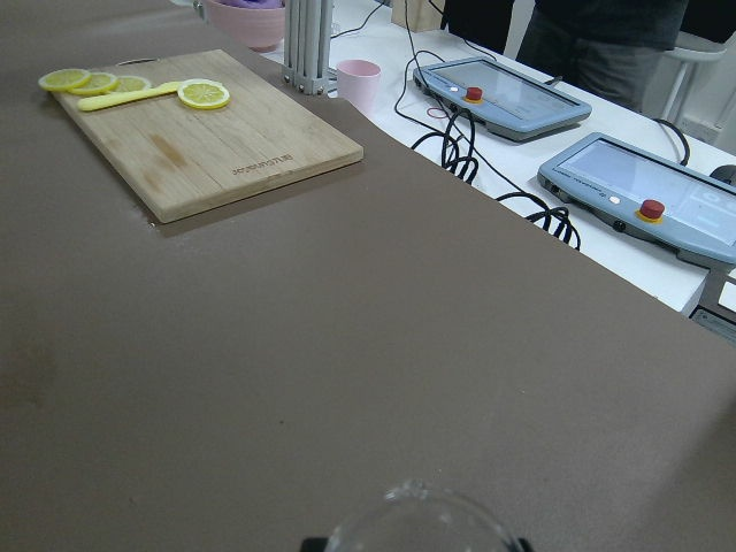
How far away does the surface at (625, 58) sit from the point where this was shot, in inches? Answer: 52.3 in
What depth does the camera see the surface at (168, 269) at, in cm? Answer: 44.1 cm
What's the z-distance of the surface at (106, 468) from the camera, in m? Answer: 0.310 m
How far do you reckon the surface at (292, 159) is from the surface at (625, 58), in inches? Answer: 44.5 in
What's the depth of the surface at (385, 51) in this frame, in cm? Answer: 120.3 cm
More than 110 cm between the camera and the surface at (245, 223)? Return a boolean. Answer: false
